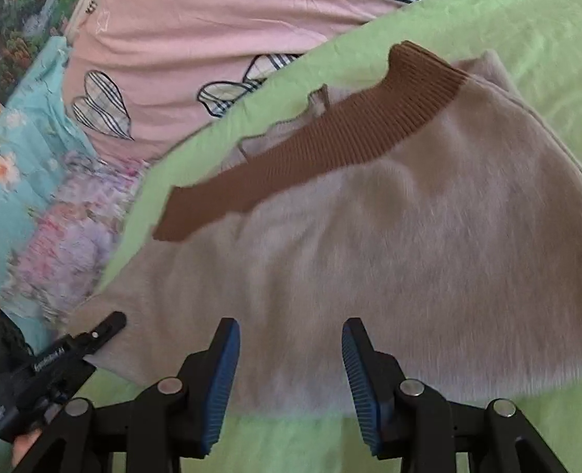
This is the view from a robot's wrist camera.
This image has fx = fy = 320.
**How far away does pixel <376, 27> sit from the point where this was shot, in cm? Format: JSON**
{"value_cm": 33.8}

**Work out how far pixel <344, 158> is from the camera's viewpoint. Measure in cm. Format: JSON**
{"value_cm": 26.9}

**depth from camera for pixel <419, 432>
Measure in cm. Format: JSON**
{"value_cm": 5.9}

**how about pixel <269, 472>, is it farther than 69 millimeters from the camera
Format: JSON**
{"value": true}

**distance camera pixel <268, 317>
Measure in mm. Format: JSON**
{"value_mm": 218}

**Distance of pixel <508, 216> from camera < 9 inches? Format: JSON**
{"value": true}

